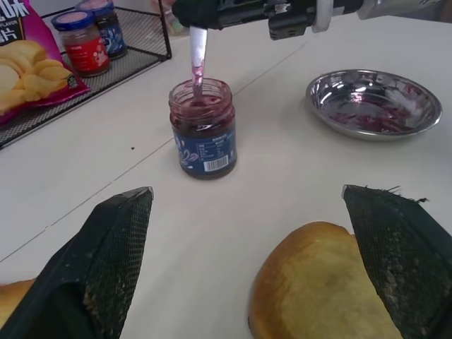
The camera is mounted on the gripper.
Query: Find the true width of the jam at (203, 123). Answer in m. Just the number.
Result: 0.054
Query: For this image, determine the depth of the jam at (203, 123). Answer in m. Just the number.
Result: 0.233
